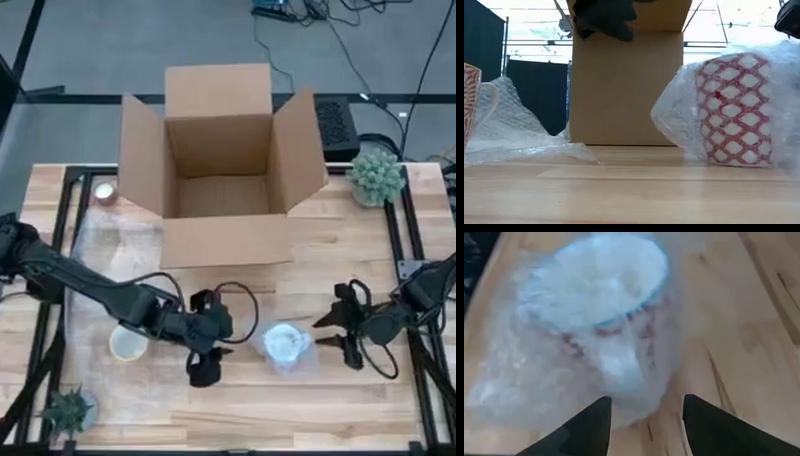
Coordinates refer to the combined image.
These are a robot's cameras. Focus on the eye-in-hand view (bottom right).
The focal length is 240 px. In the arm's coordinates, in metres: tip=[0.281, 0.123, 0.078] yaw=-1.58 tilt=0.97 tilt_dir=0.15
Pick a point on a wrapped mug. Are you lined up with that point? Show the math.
Wrapped mug: at (609, 288)
Where the gripper would land if it went straight down: (663, 449)
Gap right in the picture: about -0.016 m
Gap up in the picture: about 0.066 m
Picture right, in the arm's axes = (cos(yaw), sin(yaw)) = (cos(-1.58), sin(-1.58)) = (-0.009, -1.000)
Picture up, in the arm's axes = (-sin(yaw), cos(yaw)) = (1.000, -0.009)
Move = gap right * picture right + gap up * picture up = -0.016 * (-0.009, -1.000) + 0.066 * (1.000, -0.009) = (0.066, 0.015) m
Target = tip + move = (0.281, 0.123) + (0.066, 0.015) = (0.347, 0.138) m
Distance to move = sqrt(0.066^2 + 0.015^2) = 0.068 m
Lined up (within 0.02 m)? 0.068 >= 0.02, so no
